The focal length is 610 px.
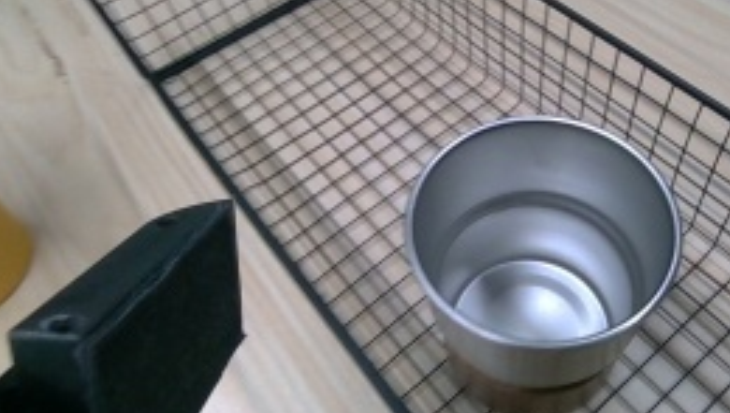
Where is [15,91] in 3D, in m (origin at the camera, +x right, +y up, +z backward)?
(-0.206, 0.069, -0.385)

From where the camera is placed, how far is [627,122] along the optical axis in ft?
0.959

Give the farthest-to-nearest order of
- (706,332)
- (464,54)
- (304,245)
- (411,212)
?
(464,54) → (304,245) → (706,332) → (411,212)

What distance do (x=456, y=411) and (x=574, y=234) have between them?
8.1cm

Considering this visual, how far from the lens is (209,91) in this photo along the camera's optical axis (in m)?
0.355

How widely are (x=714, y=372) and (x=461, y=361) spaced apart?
103 millimetres

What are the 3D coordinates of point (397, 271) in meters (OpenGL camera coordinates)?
(0.015, -0.028, -0.269)

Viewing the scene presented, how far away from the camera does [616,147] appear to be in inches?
7.14

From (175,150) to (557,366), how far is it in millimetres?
241

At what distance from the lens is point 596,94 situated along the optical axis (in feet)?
1.004

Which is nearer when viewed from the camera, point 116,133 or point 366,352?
point 366,352

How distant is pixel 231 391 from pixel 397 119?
15.3 centimetres

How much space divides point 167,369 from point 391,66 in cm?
29.5

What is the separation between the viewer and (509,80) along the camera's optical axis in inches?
12.68

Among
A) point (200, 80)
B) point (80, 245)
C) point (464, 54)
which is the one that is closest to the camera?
point (80, 245)

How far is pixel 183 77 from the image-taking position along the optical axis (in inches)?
14.45

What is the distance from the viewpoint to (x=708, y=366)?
0.722 feet

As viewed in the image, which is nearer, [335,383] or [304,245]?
[335,383]

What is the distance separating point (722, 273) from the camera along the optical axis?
0.783 ft

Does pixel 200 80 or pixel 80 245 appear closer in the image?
pixel 80 245

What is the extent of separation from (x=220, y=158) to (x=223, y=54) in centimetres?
8.1

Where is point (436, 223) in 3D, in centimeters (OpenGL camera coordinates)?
(2.4, -0.5, -20.2)

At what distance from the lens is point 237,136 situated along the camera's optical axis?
1.091 ft
